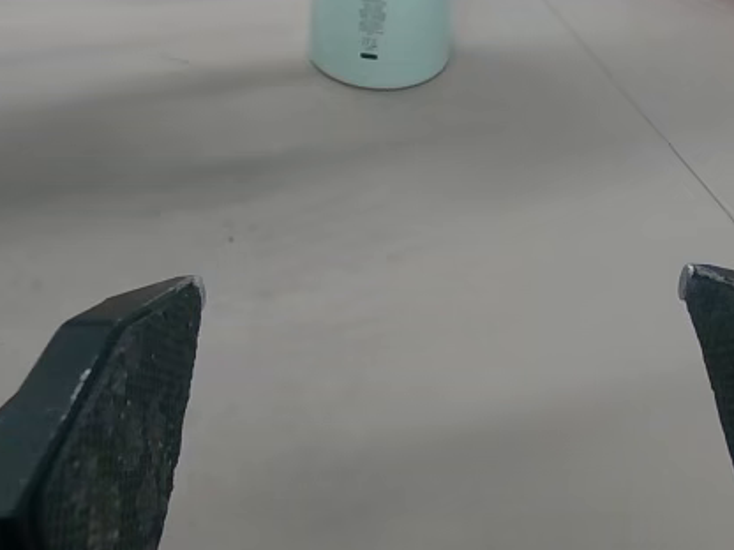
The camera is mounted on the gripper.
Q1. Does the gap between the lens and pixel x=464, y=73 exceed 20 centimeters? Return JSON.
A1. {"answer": true}

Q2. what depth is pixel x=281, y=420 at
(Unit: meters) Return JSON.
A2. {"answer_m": 0.235}

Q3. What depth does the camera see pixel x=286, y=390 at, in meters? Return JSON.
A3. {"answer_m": 0.242}

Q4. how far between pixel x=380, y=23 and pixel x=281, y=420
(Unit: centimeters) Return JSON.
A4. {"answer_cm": 20.0}

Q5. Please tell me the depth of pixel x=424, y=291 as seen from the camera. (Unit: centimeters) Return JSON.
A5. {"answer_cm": 27.1}

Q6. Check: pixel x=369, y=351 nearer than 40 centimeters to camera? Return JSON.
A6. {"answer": true}

